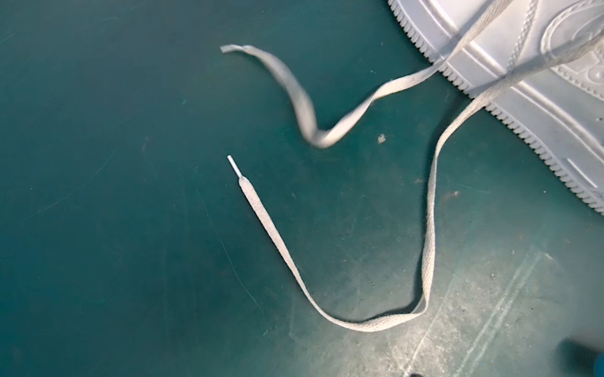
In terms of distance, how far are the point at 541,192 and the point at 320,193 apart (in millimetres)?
153

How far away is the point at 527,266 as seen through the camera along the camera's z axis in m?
0.22

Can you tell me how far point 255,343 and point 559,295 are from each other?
8.12 inches

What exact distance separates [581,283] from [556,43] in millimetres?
145

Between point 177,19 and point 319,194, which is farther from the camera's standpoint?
point 177,19

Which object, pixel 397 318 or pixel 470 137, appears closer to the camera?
pixel 397 318

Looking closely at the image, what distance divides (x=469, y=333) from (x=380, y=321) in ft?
0.20

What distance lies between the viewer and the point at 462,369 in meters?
0.20

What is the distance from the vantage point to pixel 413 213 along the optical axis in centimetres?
22.4

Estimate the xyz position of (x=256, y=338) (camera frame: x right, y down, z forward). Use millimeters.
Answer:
(-31, 95, 199)

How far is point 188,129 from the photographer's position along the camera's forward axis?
8.84 inches

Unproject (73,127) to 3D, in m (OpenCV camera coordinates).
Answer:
(-0.172, -0.043, 0.219)

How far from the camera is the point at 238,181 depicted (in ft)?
0.72

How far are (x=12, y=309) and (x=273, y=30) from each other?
10.49 inches

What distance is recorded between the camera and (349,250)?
0.21 meters

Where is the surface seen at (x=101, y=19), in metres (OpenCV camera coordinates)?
(-0.158, -0.123, 0.238)

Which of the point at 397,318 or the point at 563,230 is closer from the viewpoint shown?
the point at 397,318

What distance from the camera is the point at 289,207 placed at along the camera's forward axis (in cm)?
21.8

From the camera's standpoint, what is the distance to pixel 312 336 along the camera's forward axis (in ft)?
0.66

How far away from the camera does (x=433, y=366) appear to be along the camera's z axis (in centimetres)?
20.4

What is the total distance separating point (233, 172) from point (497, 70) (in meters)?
0.18
